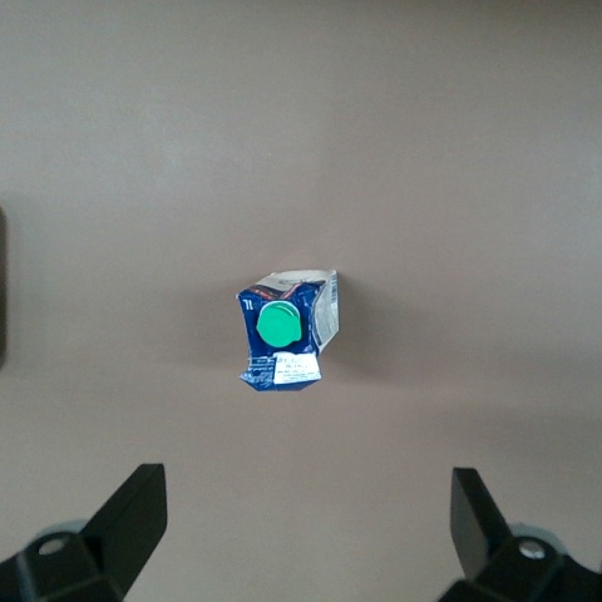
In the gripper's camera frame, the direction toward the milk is up.
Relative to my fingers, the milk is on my left.
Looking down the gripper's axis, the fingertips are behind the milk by 8 inches.
